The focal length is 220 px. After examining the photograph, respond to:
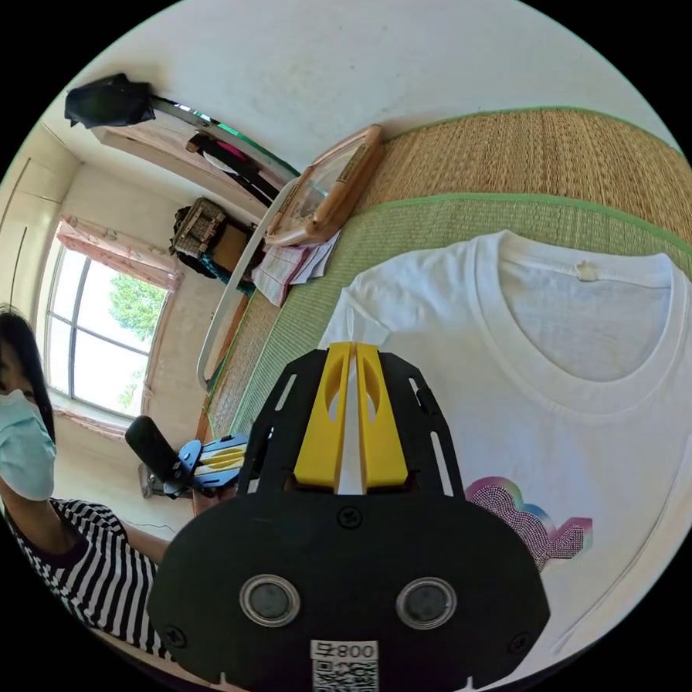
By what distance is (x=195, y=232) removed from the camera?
1486 mm

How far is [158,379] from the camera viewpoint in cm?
228.1

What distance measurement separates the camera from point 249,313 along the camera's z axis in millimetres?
720

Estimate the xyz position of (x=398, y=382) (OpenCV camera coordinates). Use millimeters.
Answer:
(23, 16, 91)

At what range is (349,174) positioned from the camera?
38.1 cm

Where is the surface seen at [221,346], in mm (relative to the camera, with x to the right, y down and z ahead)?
(-1664, -1, 2617)

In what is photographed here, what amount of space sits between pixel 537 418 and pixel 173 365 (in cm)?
333.5

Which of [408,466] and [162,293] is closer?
[408,466]

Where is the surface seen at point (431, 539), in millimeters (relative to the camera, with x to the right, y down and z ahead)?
(20, 47, 37)

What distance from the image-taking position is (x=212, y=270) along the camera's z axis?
6.063 feet

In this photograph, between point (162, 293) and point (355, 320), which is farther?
point (162, 293)

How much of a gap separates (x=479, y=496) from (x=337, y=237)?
48.9 cm

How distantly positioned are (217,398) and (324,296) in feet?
1.994

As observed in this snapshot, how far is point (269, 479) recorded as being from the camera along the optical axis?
56 mm

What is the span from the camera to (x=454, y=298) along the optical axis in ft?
0.697

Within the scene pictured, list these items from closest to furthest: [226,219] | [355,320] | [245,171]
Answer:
[355,320] < [245,171] < [226,219]

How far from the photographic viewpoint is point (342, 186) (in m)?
0.386

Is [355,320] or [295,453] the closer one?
[295,453]

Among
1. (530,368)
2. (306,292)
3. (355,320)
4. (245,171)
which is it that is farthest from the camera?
(245,171)

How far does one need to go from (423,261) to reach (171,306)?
295.3 cm

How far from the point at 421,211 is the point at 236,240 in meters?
2.104

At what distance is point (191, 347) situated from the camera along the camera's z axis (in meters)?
2.445

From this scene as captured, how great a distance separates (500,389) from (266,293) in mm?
628
